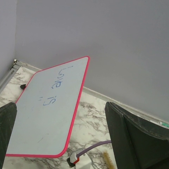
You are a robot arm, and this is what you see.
Operator: If I'm looking through this camera, how far away is the pink-edged whiteboard near (51, 109)?
Robot: Approximately 47.2 cm.
Operator: Lateral offset direction of the pink-edged whiteboard near (51, 109) relative to the TCP: left or right?
Robot: Left.
